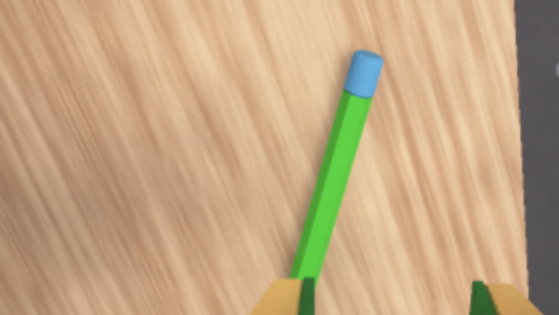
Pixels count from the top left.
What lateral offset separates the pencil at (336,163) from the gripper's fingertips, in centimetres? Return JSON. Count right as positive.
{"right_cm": -1.2}
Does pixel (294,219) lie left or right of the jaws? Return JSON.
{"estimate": "left"}
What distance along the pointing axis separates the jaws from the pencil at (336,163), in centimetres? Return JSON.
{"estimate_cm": 12.3}
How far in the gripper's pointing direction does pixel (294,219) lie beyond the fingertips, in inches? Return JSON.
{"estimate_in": 5.3}
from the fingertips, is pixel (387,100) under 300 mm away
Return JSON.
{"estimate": true}
